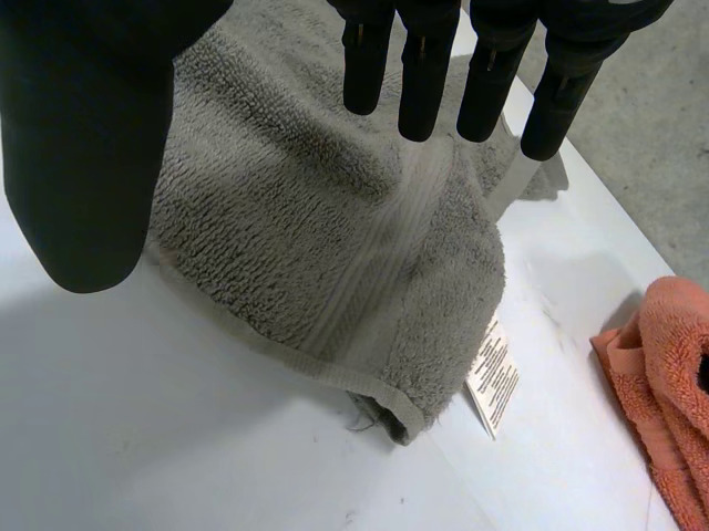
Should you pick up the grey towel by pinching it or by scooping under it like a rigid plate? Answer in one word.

Pinching

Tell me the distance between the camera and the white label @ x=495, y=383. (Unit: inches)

8.4in

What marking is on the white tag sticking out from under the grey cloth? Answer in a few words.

Lines of dark printed text

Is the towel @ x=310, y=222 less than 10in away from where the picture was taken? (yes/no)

yes

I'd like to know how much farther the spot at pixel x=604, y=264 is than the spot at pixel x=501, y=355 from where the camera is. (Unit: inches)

6.9in

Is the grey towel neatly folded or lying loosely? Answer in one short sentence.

The grey towel is lying loosely and rumpled on the white surface.

